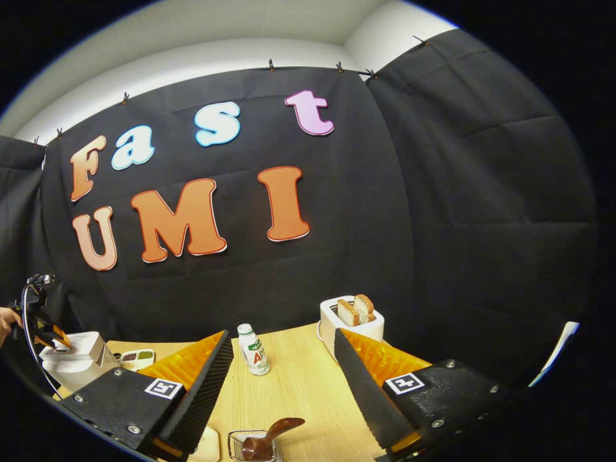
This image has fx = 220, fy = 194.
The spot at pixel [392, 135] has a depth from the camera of 0.890 metres.
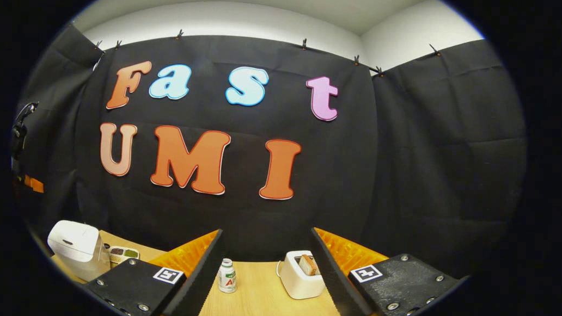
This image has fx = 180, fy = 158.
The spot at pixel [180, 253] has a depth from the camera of 0.088 metres.
